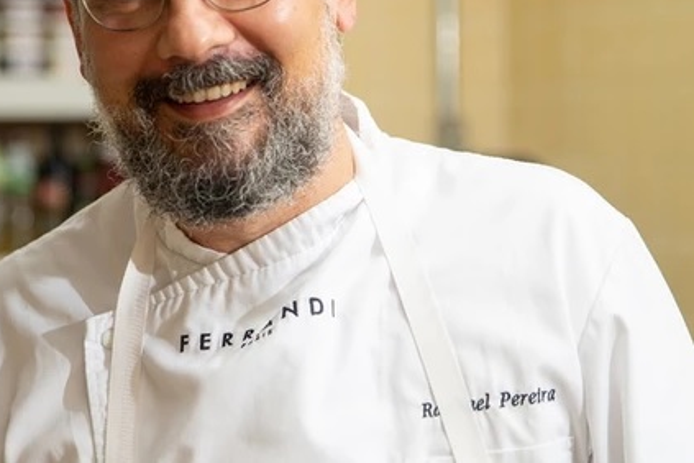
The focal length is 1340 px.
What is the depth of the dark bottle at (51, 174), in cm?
270.3
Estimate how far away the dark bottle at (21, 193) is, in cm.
268.6
